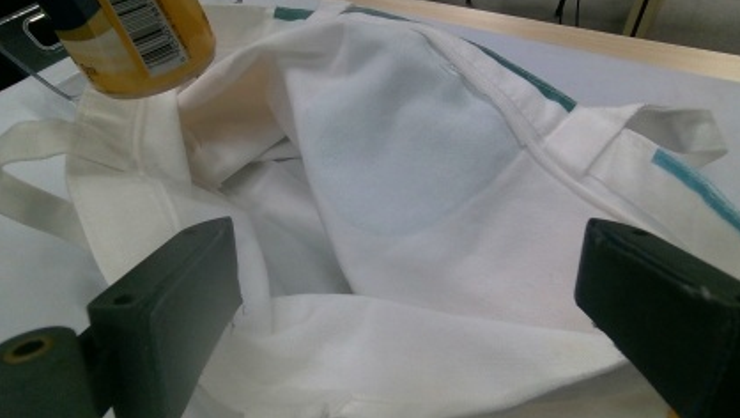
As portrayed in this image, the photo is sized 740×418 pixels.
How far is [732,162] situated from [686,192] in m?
0.129

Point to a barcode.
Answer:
[149,29]

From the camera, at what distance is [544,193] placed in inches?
7.10

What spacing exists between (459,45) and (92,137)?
0.195 m

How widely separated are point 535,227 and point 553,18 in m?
1.606

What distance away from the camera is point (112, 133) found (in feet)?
0.683

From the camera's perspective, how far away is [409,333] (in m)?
0.153

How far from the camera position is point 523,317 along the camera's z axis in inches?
6.25

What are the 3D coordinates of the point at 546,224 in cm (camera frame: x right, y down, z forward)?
(8.1, 0.7, 17.5)

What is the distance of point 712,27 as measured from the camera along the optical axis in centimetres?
129.5

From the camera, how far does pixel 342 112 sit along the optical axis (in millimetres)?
192

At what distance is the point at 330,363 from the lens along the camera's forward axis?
149mm

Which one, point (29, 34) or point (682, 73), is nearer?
point (682, 73)

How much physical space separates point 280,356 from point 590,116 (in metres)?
0.172

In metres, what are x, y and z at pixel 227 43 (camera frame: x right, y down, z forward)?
(-0.099, -0.116, 0.268)

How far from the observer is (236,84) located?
241 millimetres

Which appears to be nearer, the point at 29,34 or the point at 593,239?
the point at 593,239
